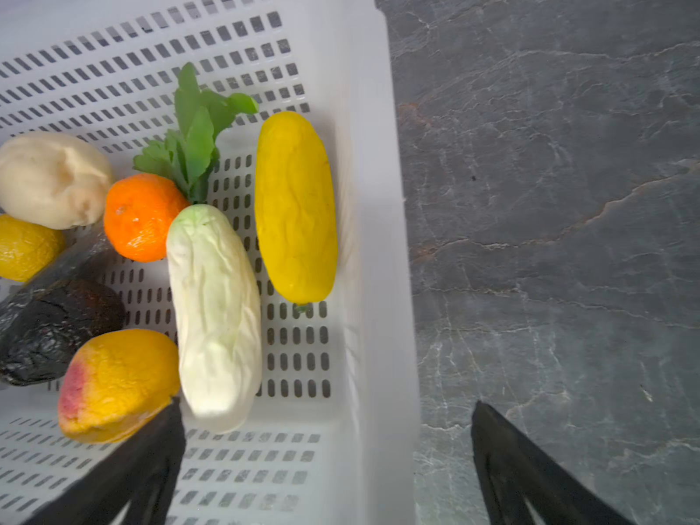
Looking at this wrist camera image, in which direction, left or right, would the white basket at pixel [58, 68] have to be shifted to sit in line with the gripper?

right

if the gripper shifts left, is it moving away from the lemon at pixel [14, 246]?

no

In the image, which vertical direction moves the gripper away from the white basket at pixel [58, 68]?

down

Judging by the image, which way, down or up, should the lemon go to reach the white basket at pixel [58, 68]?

up

